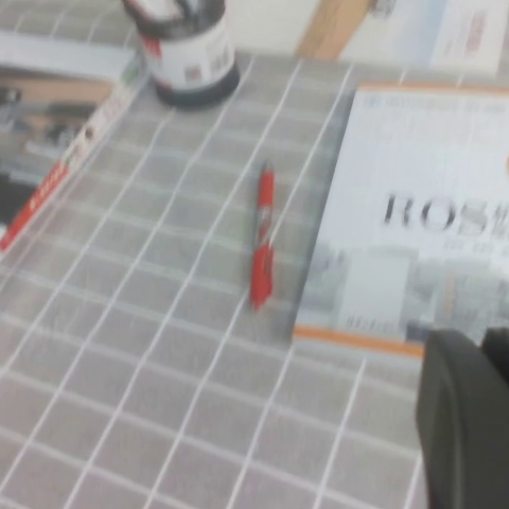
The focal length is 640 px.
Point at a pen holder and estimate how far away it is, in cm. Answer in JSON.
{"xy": [188, 52], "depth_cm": 54.3}
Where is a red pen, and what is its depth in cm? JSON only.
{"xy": [263, 239], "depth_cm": 48.9}
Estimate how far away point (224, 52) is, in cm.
56.2
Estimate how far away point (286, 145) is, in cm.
54.6
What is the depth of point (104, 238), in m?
0.52
